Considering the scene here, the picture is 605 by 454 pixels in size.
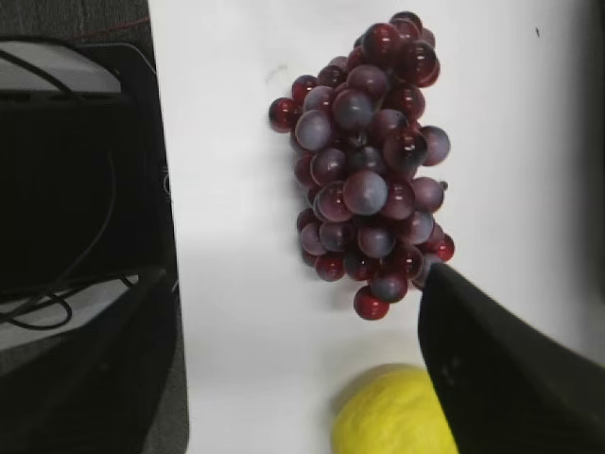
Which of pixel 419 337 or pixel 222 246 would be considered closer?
pixel 419 337

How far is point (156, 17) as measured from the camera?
0.27 meters

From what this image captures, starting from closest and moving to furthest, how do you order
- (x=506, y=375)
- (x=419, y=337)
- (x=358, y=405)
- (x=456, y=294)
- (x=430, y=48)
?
(x=506, y=375) → (x=456, y=294) → (x=419, y=337) → (x=430, y=48) → (x=358, y=405)

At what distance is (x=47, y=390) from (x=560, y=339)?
298mm

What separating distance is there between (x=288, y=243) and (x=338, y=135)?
3.23 inches

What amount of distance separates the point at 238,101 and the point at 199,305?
0.407ft

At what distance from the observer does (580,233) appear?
0.937ft

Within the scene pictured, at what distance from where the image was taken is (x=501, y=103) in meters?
0.28

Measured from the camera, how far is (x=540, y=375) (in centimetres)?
7.2

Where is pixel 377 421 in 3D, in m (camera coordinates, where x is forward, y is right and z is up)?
(0.238, 0.037, -0.108)

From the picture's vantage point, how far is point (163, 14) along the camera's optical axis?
10.62 inches

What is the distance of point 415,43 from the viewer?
0.657 ft

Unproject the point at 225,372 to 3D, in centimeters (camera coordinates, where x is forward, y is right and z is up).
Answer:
(28.2, -4.8, -9.8)

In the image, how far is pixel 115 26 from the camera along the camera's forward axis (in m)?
1.06

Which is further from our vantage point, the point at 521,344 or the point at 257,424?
the point at 257,424

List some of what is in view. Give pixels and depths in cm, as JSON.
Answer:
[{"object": "yellow fruit", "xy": [392, 416], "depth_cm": 23.9}, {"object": "grape", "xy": [371, 156], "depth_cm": 20.3}]

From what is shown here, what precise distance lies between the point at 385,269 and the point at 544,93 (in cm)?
16.0

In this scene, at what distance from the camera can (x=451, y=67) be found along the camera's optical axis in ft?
0.92
